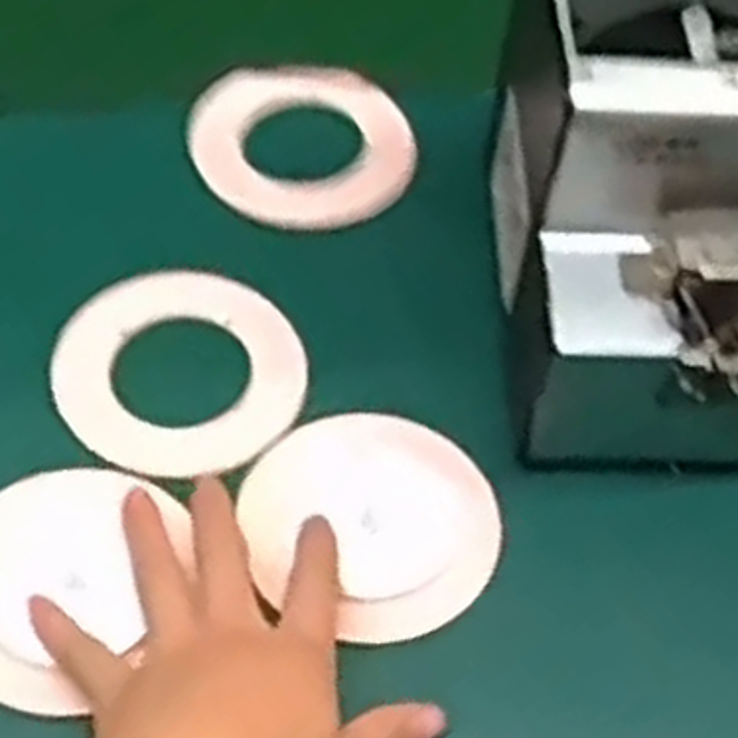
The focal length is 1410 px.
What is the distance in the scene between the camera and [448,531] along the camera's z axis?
55.1 cm

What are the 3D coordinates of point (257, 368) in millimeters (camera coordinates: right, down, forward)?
(-47, 0, 593)

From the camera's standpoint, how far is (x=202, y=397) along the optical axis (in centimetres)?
58.3

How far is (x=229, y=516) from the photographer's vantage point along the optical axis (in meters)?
0.545

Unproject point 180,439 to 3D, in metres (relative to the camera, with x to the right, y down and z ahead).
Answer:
(-0.076, 0.029, 0.569)

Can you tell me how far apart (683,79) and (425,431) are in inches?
6.81

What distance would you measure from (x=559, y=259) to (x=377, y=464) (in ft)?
0.364

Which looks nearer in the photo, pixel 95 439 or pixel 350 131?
pixel 95 439

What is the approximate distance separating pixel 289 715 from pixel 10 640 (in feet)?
0.411

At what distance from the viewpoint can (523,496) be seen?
0.563 metres

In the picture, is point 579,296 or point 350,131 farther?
point 350,131

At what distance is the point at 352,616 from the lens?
0.526m

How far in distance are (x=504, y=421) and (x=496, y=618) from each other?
0.090 m

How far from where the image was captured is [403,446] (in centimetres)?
57.7

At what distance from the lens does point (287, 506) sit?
556mm

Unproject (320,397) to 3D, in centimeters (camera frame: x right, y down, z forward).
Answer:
(-2.0, 1.3, 59.7)

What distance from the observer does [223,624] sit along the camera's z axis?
48.1 centimetres

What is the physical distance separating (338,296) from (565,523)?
0.148 metres

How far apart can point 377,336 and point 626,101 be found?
0.163 metres

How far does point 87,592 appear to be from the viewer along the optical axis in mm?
522

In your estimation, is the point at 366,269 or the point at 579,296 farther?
the point at 366,269
